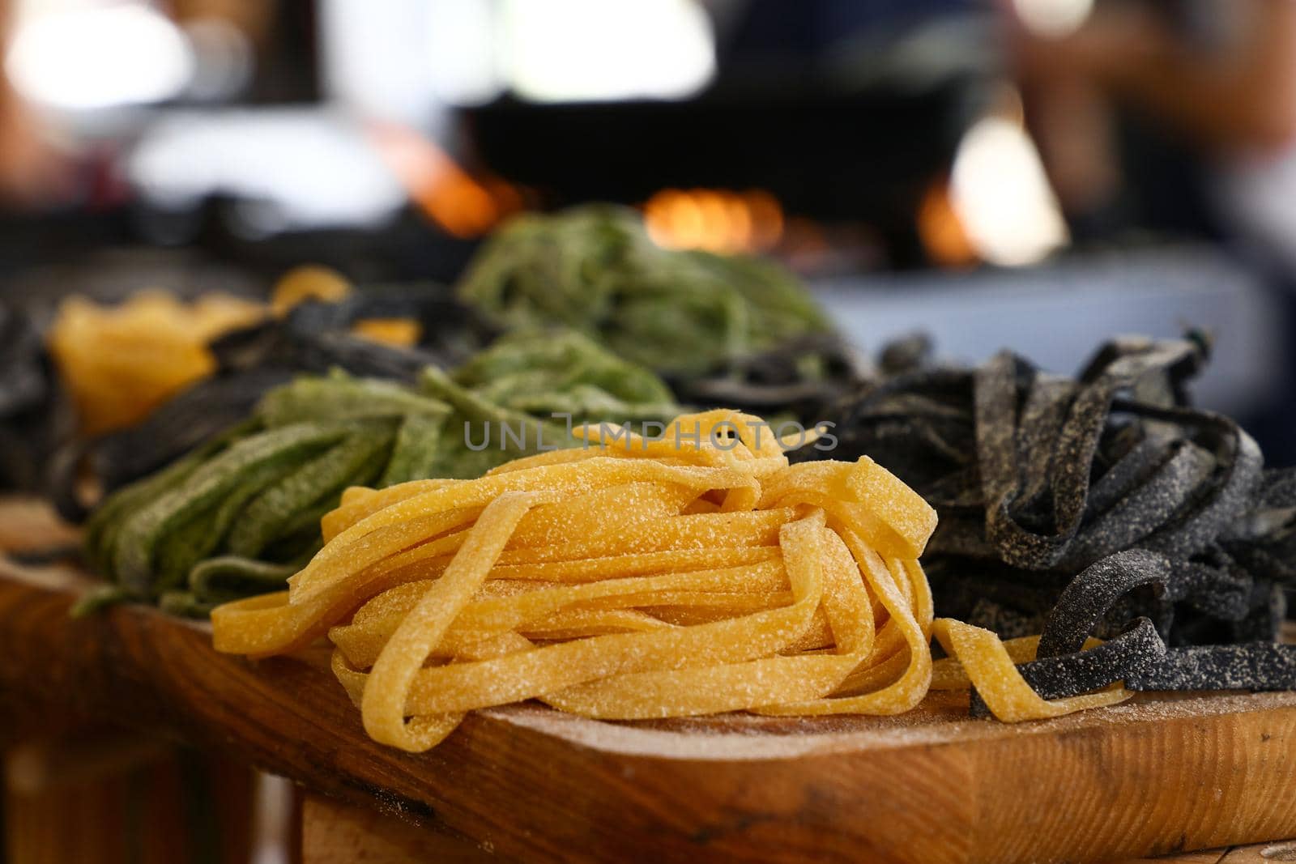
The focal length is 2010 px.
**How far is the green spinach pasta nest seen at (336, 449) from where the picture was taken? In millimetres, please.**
402

